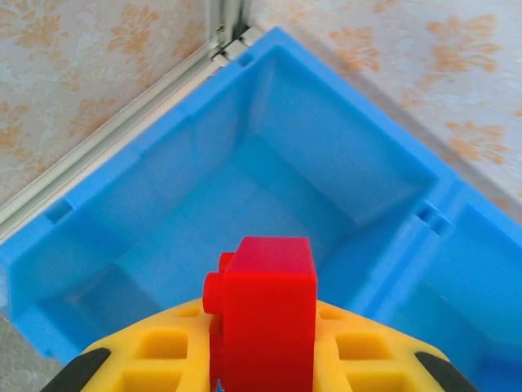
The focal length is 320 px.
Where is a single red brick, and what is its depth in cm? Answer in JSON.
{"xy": [266, 302], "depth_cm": 5.7}
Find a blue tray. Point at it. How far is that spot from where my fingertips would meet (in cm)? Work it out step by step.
Where the fingertips would meet: pixel (261, 315), depth ≈ 9.4 cm
Blue tray: pixel (360, 98), depth ≈ 20.1 cm
Forward = object depth - fingertip depth = 20.1 - 9.4 = 10.7 cm
Right of the fingertips ≈ 6.4 cm
Down from the fingertips ≈ -9.6 cm
Total distance = √(forward² + right² + down²) = √(10.7² + 6.4² + (-9.6)²) = 15.7 cm
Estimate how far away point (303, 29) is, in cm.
33.4
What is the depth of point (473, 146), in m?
0.303
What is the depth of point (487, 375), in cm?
25.5
